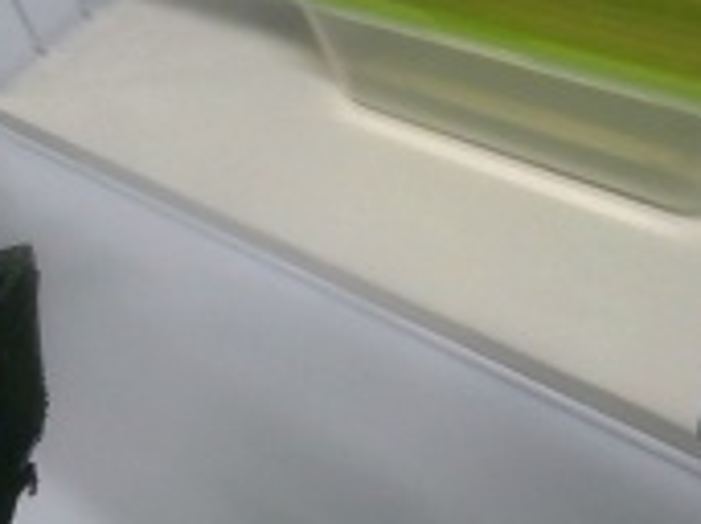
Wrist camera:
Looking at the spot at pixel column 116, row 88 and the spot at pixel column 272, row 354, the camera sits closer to the spot at pixel column 272, row 354.
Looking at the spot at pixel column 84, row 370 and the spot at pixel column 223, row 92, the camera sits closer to the spot at pixel column 84, row 370.
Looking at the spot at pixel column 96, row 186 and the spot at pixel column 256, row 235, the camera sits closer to the spot at pixel column 256, row 235.
